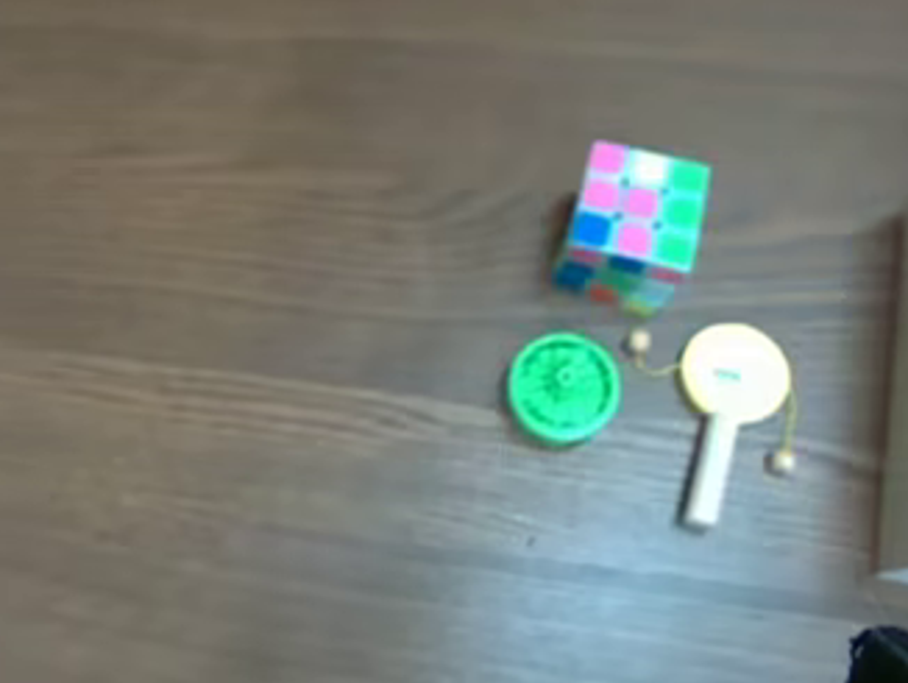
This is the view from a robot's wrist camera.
<question>Someone named the side of the round green ridged disc that the white handle is on and got it wrong. Which side did they name, left or right?
A. right B. left</question>
<answer>B</answer>
<question>Suppose the round green ridged disc and the white handle swapped positions. From the camera's view, which side of the round green ridged disc would the white handle sit on, left or right?
A. right B. left</question>
<answer>B</answer>
<question>With scissors working up from the picture's bottom, which of the white handle or the multicoloured puzzle cube @ (625, 260) do they reach first?
A. the white handle B. the multicoloured puzzle cube</question>
<answer>A</answer>
